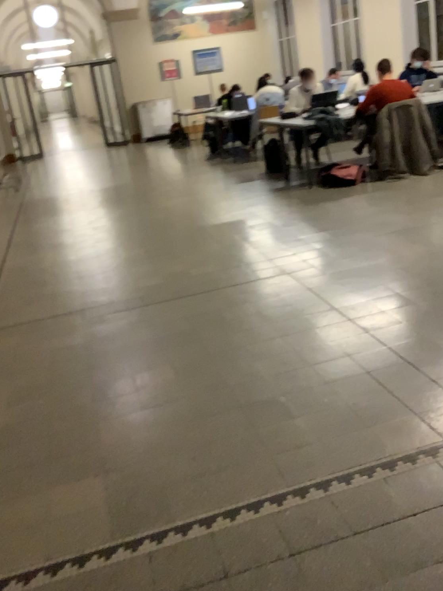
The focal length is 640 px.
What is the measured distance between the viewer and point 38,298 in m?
4.65

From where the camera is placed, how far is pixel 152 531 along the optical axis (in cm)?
209

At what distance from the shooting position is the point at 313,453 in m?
2.35

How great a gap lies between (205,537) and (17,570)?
579 millimetres

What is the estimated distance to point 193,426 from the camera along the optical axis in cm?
268

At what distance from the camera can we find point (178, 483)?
231 centimetres

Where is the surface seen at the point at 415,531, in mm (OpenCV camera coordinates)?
(568, 690, 1902)

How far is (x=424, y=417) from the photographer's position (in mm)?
2459

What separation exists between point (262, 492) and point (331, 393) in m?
0.70

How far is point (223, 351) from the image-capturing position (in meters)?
3.35

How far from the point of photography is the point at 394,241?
4660 millimetres

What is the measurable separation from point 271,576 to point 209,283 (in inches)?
108

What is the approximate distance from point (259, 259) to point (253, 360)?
166 centimetres

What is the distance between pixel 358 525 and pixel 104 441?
1.14 meters

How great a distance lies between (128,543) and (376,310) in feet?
6.52

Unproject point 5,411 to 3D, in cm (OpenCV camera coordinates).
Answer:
(-101, 54, 307)

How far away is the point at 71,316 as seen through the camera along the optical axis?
4.21 meters

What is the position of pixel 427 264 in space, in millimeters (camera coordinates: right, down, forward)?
(1322, -194, 4075)
